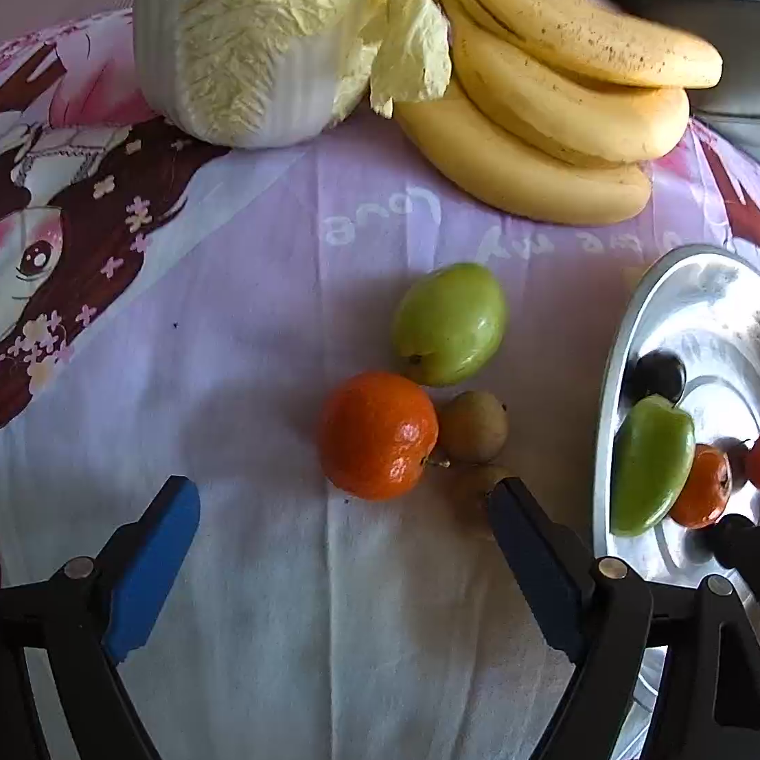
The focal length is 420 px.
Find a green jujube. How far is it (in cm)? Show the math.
Location: (447, 323)
Edge pixels: (426, 275), (473, 374)
Apparent span = sqrt((473 - 426)^2 + (374 - 275)^2) = 110 px
Actual span: about 3.6 cm
Distance = focal length * actual span / apparent span = 420 * 3.6 / 110 = 13.7 cm
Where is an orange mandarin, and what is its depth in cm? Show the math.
Location: (380, 436)
Edge pixels: (349, 494), (401, 375)
Apparent span = sqrt((401 - 349)^2 + (494 - 375)^2) = 130 px
Actual span: about 3.9 cm
Distance = focal length * actual span / apparent span = 420 * 3.9 / 130 = 12.6 cm
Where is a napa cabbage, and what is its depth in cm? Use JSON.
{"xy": [277, 13], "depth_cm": 9.1}
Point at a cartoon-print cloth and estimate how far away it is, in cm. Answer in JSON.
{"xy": [206, 311], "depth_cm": 15.4}
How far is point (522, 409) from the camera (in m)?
0.150
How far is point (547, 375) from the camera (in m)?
0.155
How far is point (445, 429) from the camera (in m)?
0.138
